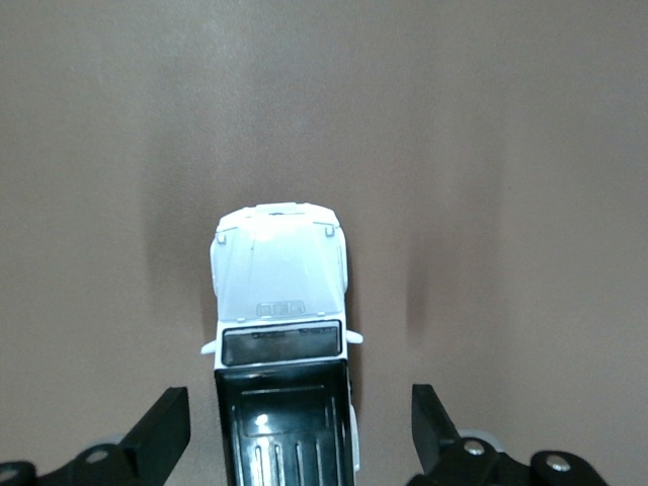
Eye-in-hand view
Prompt: Is point (x=271, y=466) nearer to the camera than point (x=52, y=83), or the other way round?
Response: Point (x=271, y=466)

Prompt: Point to the white jeep toy.
Response: (x=279, y=333)

Prompt: Report the depth value at point (x=374, y=328).
Response: About 17.4 cm

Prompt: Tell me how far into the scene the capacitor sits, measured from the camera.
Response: Capacitor not visible

